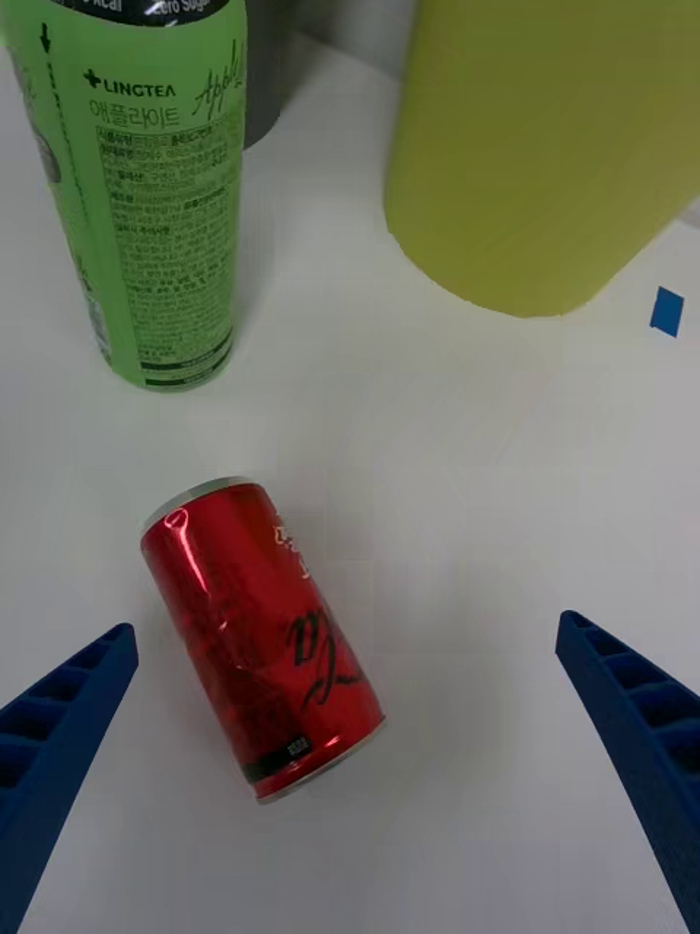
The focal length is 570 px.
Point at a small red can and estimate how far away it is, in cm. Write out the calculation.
Location: (264, 638)
Edge pixels: (184, 494), (327, 768)
Size in the image = √((327 − 184)² + (768 − 494)²) = 309 px
True size ≈ 10.3 cm
Distance = focal length × true size / size in the image = 570 × 10.3 / 309 = 19.0 cm
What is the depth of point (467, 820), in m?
0.226
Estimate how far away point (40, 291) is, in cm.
28.3
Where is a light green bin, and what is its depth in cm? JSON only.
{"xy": [538, 145], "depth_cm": 24.4}
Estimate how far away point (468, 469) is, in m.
0.292
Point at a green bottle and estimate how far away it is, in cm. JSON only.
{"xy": [145, 175], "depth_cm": 16.5}
